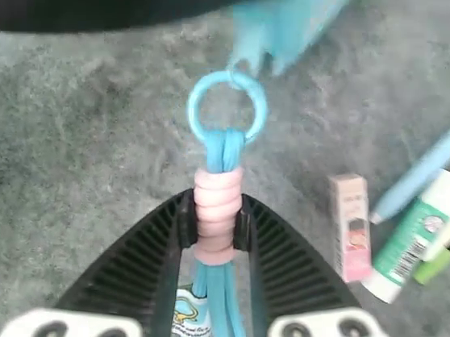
Set the gripper width for the small pink eraser near column 348, row 189: how wide is it? approx. 18 mm
What size is the small pink eraser near column 348, row 189 along its longest edge? approx. 60 mm
